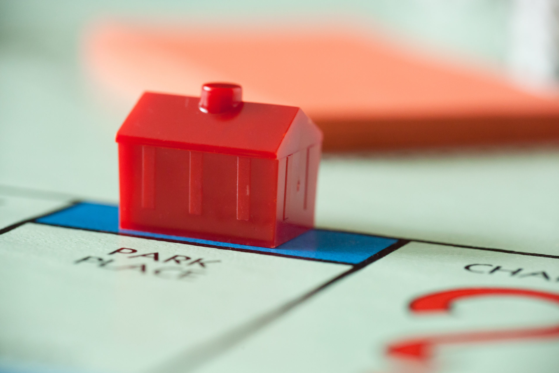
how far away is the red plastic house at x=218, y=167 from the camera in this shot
About 11.8 cm
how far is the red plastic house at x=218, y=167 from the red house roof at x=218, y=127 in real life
About 0.5 cm
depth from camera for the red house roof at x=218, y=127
About 11.9 cm
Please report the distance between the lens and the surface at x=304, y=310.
About 10.1 cm
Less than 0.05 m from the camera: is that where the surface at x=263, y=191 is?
No
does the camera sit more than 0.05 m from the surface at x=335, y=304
Yes
